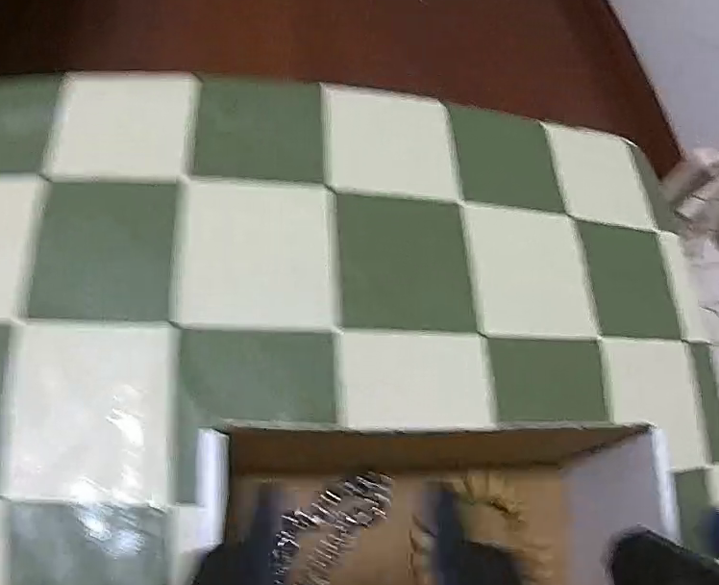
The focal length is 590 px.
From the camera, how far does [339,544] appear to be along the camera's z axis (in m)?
0.233

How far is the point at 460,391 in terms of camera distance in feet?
0.919

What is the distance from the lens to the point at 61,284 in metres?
0.250

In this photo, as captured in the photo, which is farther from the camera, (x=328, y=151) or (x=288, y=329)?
(x=328, y=151)

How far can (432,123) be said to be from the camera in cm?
35.0

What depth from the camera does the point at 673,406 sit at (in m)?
0.313

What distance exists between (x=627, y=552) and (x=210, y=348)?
19.0cm

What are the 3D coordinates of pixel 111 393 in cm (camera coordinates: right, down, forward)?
(-10.7, 4.2, 23.7)

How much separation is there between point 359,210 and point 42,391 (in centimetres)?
18.0

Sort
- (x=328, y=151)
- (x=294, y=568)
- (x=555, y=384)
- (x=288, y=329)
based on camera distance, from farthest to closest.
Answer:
(x=328, y=151)
(x=555, y=384)
(x=288, y=329)
(x=294, y=568)

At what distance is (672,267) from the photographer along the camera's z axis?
36.0 cm

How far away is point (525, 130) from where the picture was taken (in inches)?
14.64

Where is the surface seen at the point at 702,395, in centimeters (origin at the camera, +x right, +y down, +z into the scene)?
(21.6, 6.1, 32.3)

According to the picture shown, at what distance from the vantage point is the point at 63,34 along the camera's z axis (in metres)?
0.865

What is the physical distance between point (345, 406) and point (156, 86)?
0.209m

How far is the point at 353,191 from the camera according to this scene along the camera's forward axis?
1.025 ft

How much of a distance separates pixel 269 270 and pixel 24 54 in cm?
85.5

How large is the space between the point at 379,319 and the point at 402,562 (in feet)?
0.375

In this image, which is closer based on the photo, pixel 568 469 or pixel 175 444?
pixel 175 444

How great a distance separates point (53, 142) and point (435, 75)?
0.871 metres

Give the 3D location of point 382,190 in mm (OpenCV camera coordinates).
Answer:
(12, -56, 318)

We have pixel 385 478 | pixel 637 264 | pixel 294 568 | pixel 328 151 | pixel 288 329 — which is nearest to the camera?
pixel 294 568

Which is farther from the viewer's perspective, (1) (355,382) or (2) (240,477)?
(1) (355,382)
